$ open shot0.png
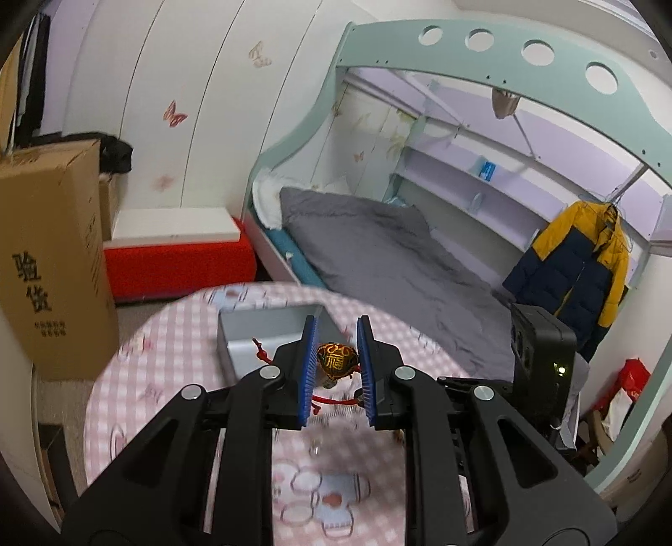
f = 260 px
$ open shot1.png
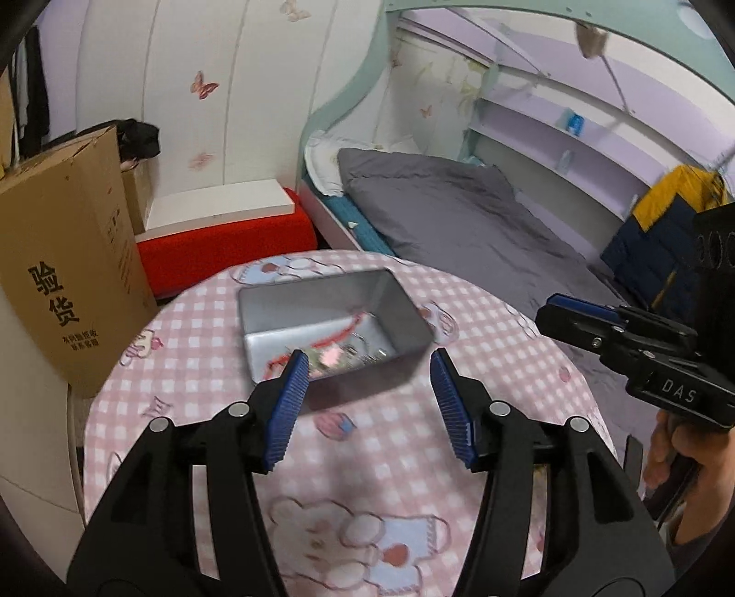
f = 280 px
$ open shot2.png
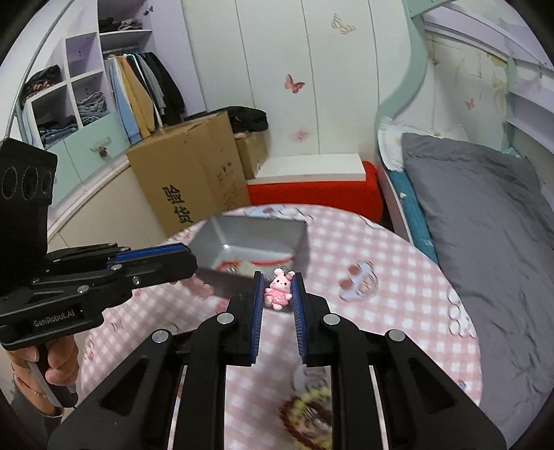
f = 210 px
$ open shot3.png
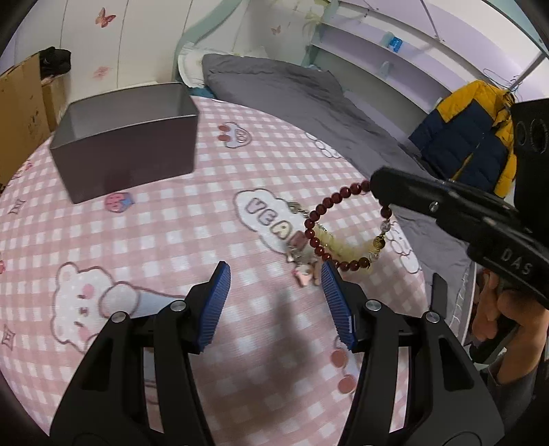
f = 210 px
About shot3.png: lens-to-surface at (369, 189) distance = 115 millimeters
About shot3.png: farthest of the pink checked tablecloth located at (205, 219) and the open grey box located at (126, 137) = the pink checked tablecloth
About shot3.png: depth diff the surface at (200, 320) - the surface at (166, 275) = -67 millimeters
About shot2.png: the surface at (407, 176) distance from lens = 902 millimeters
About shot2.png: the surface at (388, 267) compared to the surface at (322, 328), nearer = the surface at (322, 328)
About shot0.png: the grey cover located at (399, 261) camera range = 1211 millimeters
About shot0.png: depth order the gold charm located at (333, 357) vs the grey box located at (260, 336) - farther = the grey box
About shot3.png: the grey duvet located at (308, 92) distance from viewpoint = 1125 millimeters
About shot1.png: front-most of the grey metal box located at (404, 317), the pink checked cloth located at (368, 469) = the pink checked cloth
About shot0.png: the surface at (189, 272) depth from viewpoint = 1059 millimeters
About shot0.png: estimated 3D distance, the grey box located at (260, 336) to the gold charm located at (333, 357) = 186 millimeters
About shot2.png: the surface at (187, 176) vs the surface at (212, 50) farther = the surface at (212, 50)
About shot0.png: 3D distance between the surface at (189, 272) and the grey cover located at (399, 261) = 990 millimeters
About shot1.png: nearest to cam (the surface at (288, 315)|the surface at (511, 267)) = the surface at (288, 315)
